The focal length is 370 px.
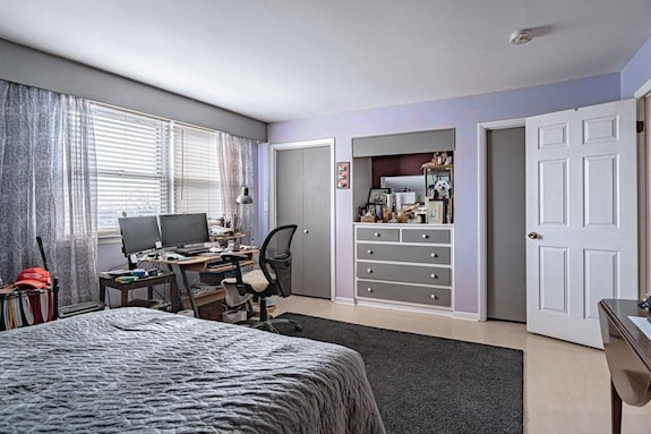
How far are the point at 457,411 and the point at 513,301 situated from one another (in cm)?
216

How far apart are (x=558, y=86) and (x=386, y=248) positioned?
2347mm

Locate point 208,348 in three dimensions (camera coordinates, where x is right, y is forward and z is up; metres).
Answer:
(-0.41, 1.31, -0.46)

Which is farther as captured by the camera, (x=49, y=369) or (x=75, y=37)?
(x=75, y=37)

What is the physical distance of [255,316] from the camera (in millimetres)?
4016

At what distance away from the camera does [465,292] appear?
4018mm

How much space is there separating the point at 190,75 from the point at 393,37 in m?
1.79

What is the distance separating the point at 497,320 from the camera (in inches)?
156

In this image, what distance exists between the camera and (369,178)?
489 centimetres

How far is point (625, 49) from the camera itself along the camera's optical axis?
2843 mm

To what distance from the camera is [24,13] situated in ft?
7.16

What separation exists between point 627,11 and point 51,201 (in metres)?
4.08

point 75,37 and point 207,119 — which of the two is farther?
point 207,119

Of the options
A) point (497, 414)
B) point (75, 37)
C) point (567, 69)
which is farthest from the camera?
point (567, 69)

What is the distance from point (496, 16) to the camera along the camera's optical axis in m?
2.33

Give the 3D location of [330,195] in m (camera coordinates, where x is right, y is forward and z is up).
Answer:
(0.05, 4.81, 0.28)

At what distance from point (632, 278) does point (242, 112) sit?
13.8 ft

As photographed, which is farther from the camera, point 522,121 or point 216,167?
point 216,167

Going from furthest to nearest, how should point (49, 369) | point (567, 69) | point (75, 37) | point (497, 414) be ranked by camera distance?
point (567, 69) → point (75, 37) → point (497, 414) → point (49, 369)

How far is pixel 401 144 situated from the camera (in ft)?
14.3

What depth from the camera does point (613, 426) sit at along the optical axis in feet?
5.70

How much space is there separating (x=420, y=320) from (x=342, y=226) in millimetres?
1461

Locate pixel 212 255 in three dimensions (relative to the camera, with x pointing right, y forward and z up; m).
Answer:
(-1.07, 3.50, -0.36)
